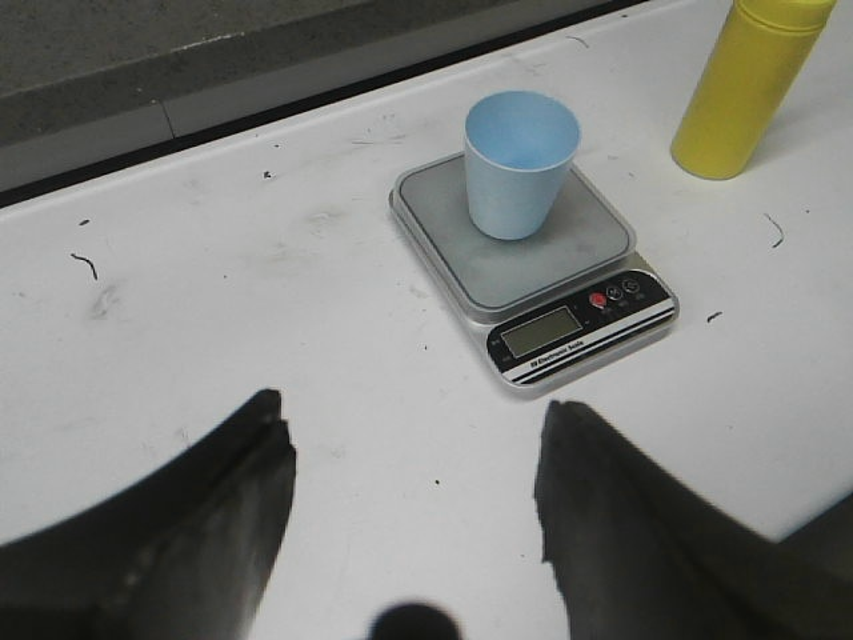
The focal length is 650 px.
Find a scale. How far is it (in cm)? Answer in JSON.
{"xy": [555, 303], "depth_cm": 45.8}
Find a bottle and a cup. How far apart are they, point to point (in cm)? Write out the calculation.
Bottle: pixel (765, 40), depth ≈ 45.2 cm
Cup: pixel (523, 134), depth ≈ 45.7 cm
Gap across the image ≈ 17.6 cm
Depth gap = 45.7 − 45.2 = 0.5 cm
Straight-line distance = √(gap across the image² + depth gap²) = √(17.6² + 0.5²) = 17.6 cm
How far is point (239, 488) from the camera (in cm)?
9.1
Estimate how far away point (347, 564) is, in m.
0.377
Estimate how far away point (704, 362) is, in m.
0.459
